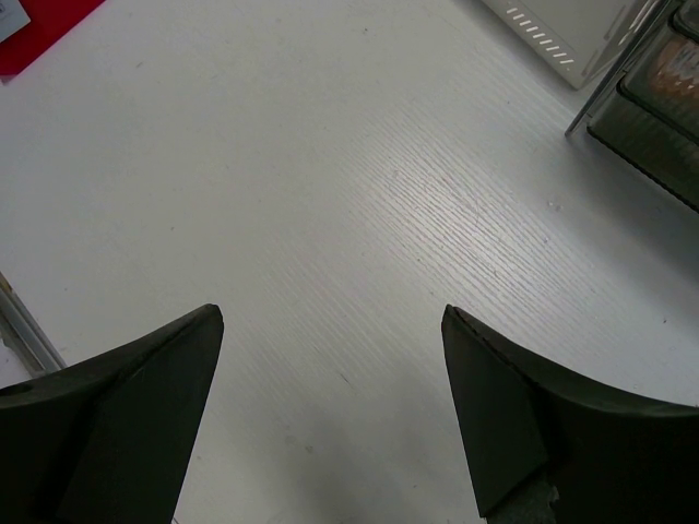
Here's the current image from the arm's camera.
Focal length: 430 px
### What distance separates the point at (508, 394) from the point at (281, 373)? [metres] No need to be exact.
0.22m

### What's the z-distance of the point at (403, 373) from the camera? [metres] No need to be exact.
0.28m

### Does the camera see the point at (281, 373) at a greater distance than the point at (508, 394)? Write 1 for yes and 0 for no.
1

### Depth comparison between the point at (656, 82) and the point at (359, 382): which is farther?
The point at (359, 382)

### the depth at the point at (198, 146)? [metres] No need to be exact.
0.33m

